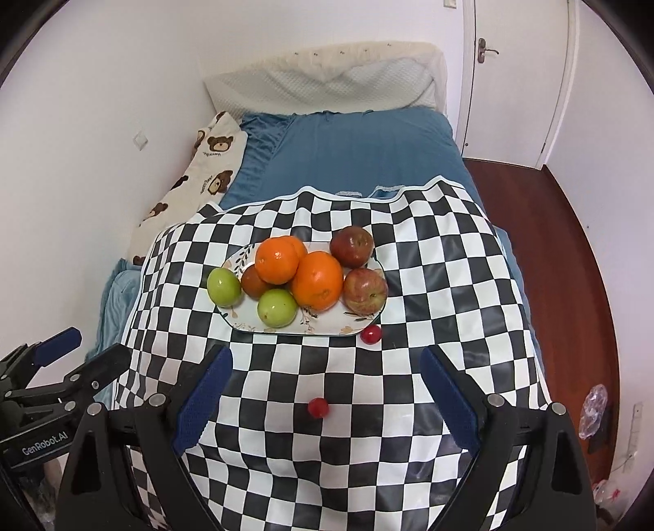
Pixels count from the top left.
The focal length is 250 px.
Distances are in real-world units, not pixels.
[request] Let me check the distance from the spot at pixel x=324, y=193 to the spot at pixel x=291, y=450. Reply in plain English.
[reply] From the spot at pixel x=324, y=193 to the spot at pixel x=291, y=450 it is 0.463 m.
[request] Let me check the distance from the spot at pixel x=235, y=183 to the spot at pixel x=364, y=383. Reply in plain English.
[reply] From the spot at pixel x=235, y=183 to the spot at pixel x=364, y=383 it is 1.148 m.
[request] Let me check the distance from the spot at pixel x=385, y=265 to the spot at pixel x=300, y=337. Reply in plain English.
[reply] From the spot at pixel x=385, y=265 to the spot at pixel x=300, y=337 it is 0.175 m.
